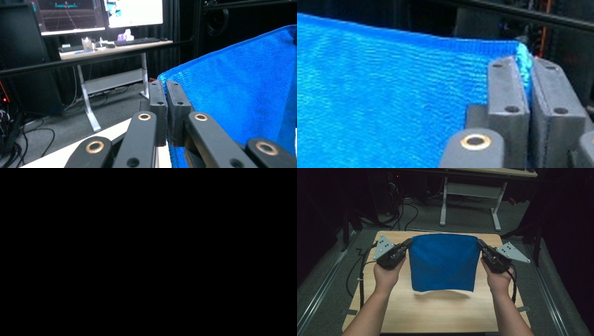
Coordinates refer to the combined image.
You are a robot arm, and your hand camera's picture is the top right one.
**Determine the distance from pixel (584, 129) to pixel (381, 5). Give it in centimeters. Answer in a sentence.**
The Euclidean distance from pixel (584, 129) to pixel (381, 5) measures 160.1 cm.

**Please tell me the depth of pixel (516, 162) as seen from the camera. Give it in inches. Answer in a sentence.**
Relative to the camera, pixel (516, 162) sits at a depth of 3.2 in.

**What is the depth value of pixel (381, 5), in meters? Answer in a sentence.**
From the lens, pixel (381, 5) is about 1.606 m away.

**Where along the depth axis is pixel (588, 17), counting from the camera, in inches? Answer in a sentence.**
From the viewpoint of this photo, pixel (588, 17) is 61.8 in away.

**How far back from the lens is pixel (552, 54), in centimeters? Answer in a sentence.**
The depth of pixel (552, 54) is 208.0 cm.

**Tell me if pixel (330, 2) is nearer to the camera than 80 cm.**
no

